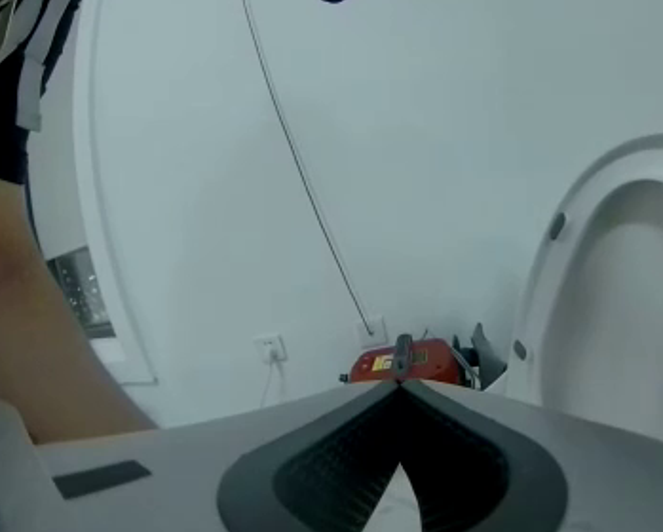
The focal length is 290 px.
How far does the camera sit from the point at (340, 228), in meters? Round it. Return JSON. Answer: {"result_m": 0.84}
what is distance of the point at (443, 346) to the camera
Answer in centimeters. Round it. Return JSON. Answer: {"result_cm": 63}
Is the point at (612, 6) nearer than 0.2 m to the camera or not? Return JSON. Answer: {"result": false}
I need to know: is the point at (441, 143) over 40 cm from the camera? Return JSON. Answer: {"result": true}
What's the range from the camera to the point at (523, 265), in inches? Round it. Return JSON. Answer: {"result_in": 31}
